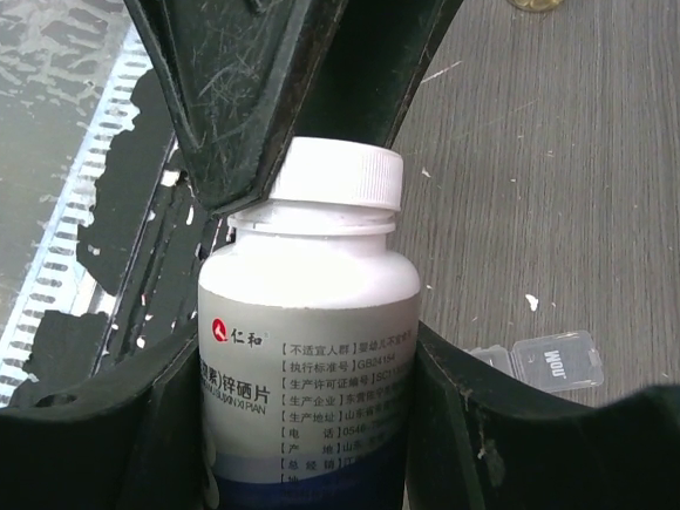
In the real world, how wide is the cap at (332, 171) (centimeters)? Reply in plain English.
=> The cap at (332, 171) measures 1.2 centimeters across.
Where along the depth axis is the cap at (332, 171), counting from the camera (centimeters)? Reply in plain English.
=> The cap at (332, 171) lies at roughly 8.6 centimeters from the camera.
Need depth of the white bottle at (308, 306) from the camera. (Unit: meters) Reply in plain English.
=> Relative to the camera, the white bottle at (308, 306) sits at a depth of 0.082 meters.
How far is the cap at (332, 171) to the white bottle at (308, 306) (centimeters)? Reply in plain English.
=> A straight line from the cap at (332, 171) to the white bottle at (308, 306) would be 2.5 centimeters long.
